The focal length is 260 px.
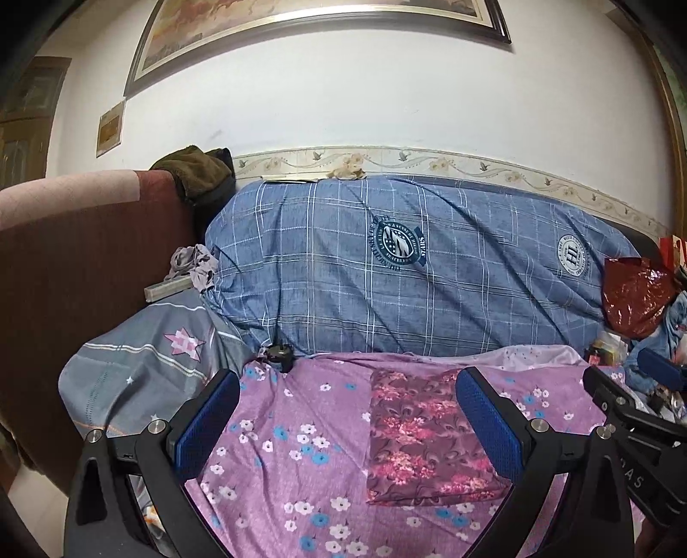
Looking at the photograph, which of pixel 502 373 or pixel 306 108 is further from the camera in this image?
pixel 306 108

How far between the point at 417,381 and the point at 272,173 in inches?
33.03

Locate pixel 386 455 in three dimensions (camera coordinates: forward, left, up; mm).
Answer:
(334, -57, -233)

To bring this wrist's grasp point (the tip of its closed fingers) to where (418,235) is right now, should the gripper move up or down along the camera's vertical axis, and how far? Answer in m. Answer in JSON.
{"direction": "up", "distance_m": 0.180}

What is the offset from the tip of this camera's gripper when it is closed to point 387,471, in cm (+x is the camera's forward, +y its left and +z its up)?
(18.1, -5.7, -21.3)

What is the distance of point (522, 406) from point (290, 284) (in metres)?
0.625

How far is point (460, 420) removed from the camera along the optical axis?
38.9 centimetres

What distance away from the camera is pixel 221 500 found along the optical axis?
0.864 ft

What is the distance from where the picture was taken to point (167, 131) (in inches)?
33.14

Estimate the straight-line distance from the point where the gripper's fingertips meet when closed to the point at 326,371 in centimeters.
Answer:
49.3

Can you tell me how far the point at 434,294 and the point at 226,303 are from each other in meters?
0.537

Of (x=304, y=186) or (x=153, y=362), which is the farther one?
(x=304, y=186)

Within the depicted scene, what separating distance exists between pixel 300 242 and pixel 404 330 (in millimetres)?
342

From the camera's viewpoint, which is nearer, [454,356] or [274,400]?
[274,400]

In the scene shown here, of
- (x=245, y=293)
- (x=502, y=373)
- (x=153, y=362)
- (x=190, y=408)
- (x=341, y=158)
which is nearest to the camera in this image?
(x=190, y=408)

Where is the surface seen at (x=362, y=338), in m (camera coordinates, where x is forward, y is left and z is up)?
(0.643, -0.037, -0.108)

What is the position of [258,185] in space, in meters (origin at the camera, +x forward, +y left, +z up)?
(0.724, 0.267, 0.329)

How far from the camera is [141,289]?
58.6cm

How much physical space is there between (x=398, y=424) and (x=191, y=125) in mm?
1285

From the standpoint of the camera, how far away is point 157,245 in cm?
63.1

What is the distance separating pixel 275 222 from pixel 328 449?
21.91 inches

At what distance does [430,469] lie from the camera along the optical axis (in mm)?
304

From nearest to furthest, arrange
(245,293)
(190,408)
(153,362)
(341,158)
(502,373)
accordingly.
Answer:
(190,408) → (153,362) → (502,373) → (245,293) → (341,158)

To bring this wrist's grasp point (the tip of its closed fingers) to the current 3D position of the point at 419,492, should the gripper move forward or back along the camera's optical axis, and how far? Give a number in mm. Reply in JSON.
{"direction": "forward", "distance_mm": 142}

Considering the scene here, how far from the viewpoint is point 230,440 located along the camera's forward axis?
1.232 feet

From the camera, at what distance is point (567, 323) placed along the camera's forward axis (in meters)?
0.577

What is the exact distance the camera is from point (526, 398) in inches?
17.68
